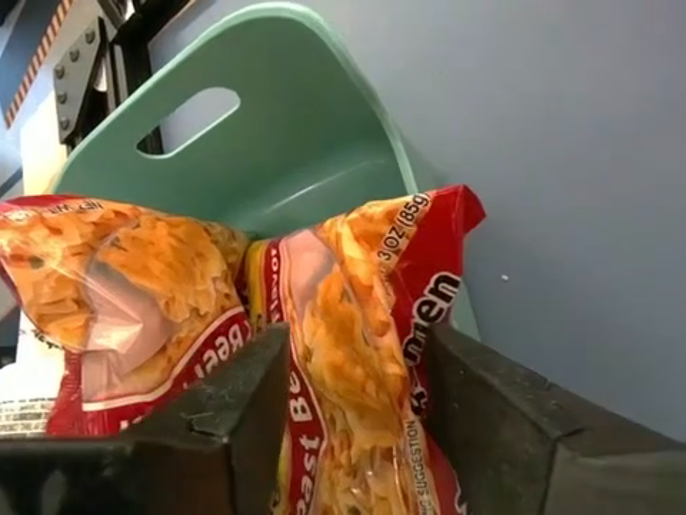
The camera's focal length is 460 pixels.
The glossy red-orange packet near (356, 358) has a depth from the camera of 0.104 metres.
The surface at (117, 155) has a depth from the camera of 0.160 metres.
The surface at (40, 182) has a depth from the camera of 0.356 metres.
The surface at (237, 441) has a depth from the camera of 0.061 metres.
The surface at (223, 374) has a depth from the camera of 0.077 metres.
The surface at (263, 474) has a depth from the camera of 0.076 metres.
